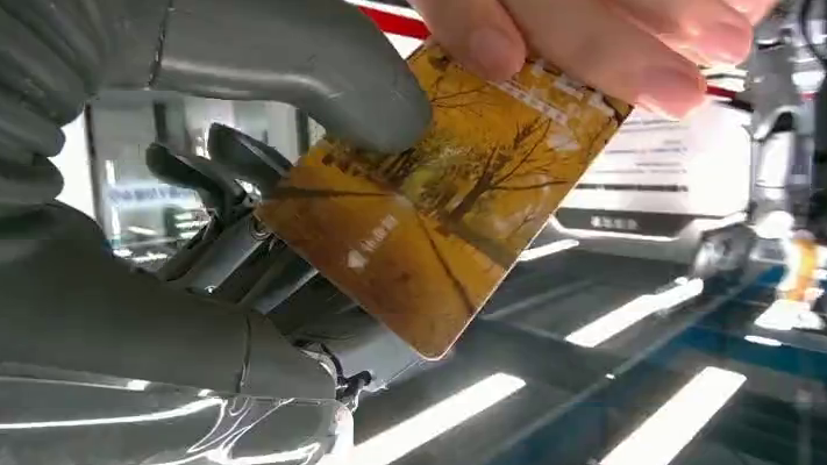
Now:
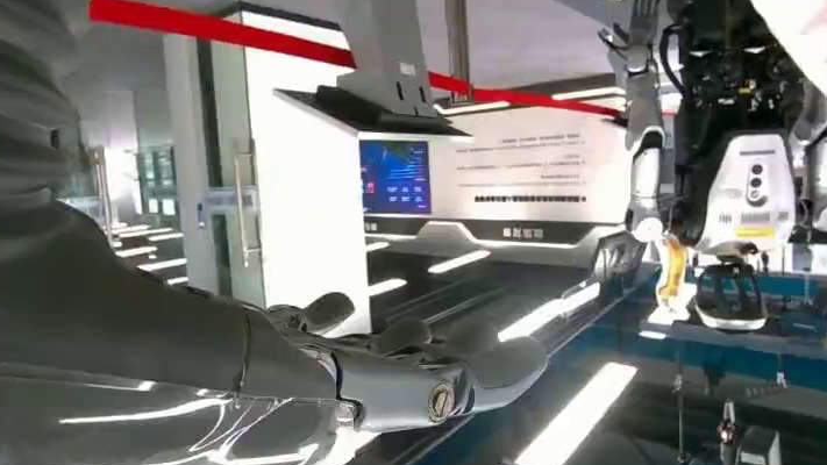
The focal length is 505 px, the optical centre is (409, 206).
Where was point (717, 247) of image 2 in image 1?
out of view
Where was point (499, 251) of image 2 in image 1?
[588, 241]
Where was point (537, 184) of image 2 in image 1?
[633, 172]
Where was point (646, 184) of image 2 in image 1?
[774, 173]
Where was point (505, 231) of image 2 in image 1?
[594, 221]
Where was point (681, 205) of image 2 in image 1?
[817, 198]
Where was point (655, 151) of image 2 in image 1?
[788, 136]
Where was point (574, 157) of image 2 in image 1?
[674, 143]
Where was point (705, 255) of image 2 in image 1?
out of view
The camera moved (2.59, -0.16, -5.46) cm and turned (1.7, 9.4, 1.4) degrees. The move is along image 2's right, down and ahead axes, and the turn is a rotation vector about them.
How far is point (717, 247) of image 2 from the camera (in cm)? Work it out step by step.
Match in image 1: out of view, so can't triangulate
Depth by eye ≈ 162.8 cm
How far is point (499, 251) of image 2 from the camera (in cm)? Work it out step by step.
Match in image 1: (588, 241)
Lens distortion: small
Corrected for the turn = (588, 241) rotated by (-1.7, -9.4, -1.4) degrees = (500, 251)
Disparity in x = 500 - 499 = 1 px, too small to triangulate
Depth by eye ≈ 846.3 cm
